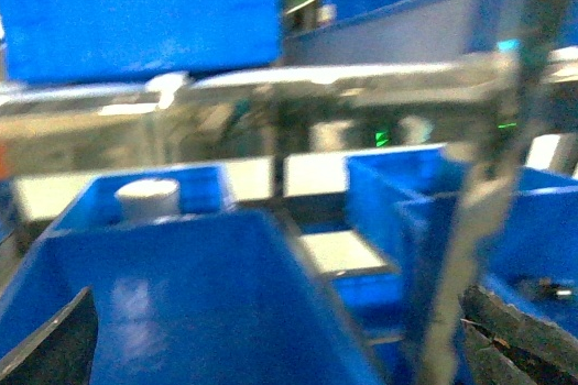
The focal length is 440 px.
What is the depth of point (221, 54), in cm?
60.4
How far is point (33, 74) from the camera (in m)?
0.566
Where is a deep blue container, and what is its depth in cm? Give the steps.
Location: (141, 14)
Endpoints: (4, 23), (278, 5)
Size in the image = √((278 − 4)² + (23 − 5)²) = 275 px
Real size ≈ 34.3 cm
Distance = focal length × real size ÷ size in the image = 440 × 34.3 ÷ 275 = 54.9 cm
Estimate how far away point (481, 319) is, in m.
0.091
